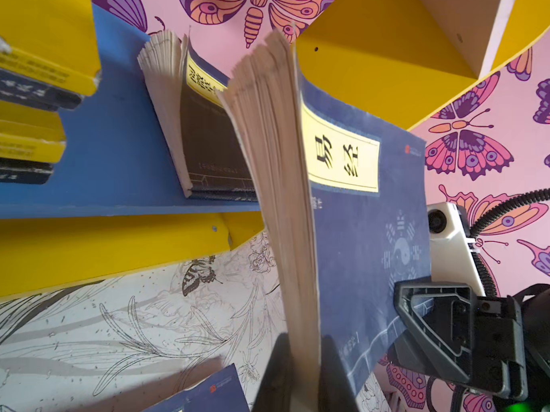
Operator: On which side should I place a label so it sits over the cover at (x=363, y=244), right or left?
Robot: right
Operator: Where would you grab the blue board at (x=112, y=149), its left or right side, to pull it out toward the nearest side edge of the image?
Robot: left
